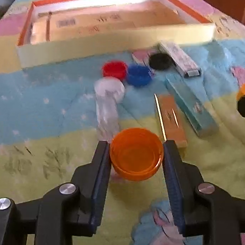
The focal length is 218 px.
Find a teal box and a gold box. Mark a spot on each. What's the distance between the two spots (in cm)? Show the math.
Teal box: pixel (191, 107), depth: about 20.7 cm
Gold box: pixel (170, 123), depth: about 18.3 cm
Gap in the image plane: about 2.7 cm
Depth gap = 20.7 - 18.3 = 2.4 cm
Straight-line distance = sqrt(gap in the image plane^2 + depth gap^2) = sqrt(2.7^2 + 2.4^2) = 3.6 cm
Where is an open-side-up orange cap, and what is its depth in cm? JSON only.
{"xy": [136, 159], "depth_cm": 11.1}
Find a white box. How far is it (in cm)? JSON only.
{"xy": [179, 59], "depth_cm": 27.5}
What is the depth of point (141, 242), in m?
0.119
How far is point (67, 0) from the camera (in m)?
0.429
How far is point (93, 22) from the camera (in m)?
0.364
